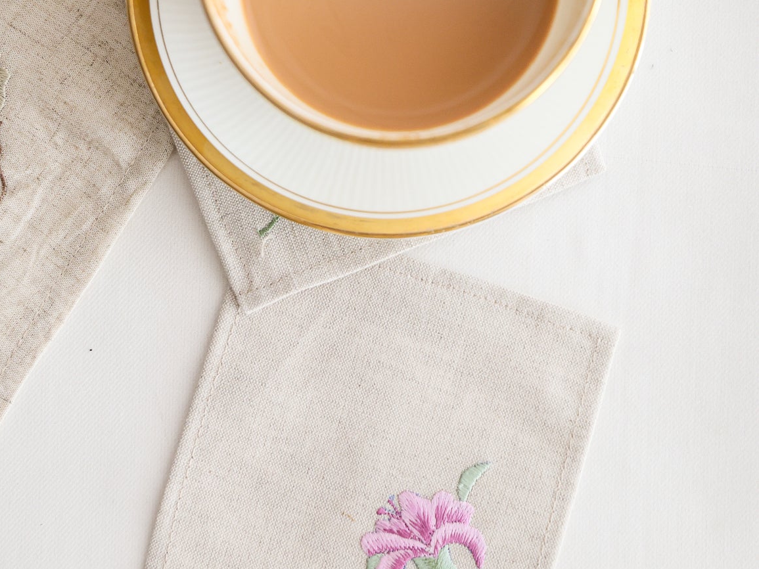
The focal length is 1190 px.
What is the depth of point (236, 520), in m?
0.371
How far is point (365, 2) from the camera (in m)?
0.314
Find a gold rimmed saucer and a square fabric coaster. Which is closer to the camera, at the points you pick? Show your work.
Gold rimmed saucer: at (369, 190), depth ≈ 32.6 cm
Square fabric coaster: at (286, 242), depth ≈ 36.9 cm
Comparison: 32.6 < 36.9
Closer to the camera: gold rimmed saucer
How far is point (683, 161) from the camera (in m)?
0.383
